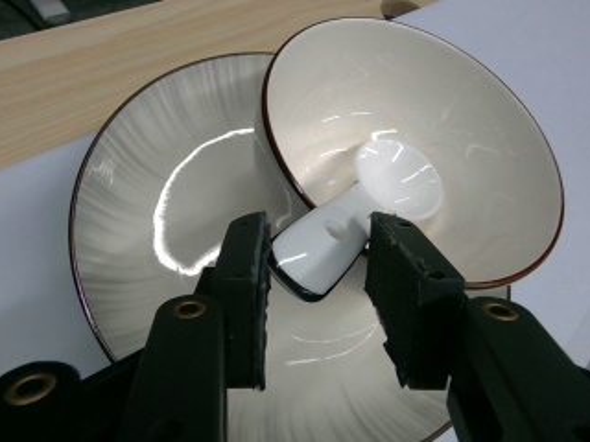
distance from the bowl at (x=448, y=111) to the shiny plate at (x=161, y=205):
0.132 m.
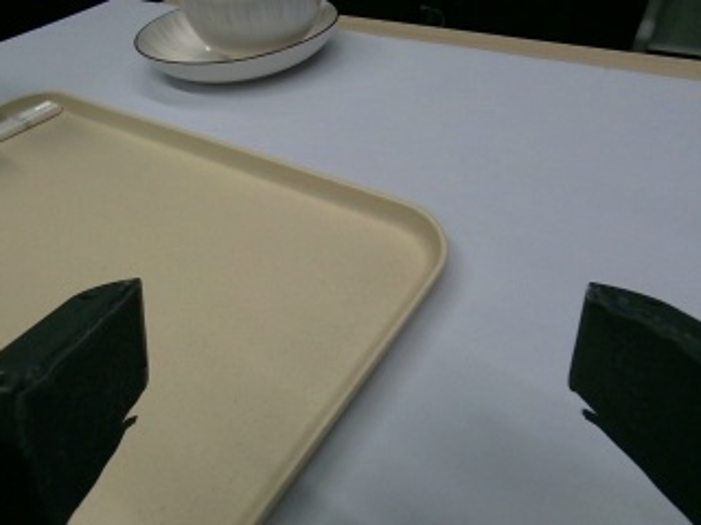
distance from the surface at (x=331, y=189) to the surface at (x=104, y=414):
0.203 m.
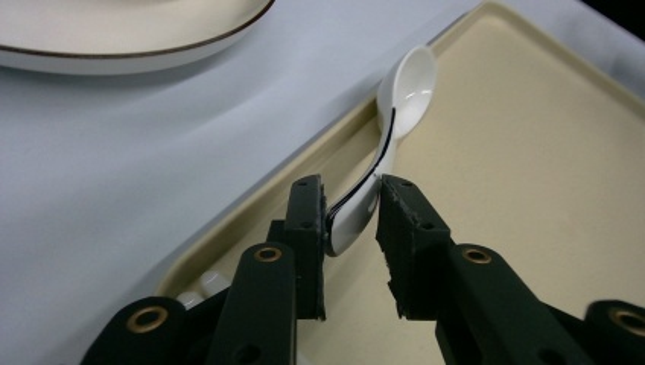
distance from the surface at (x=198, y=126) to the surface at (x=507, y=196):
0.171 m.
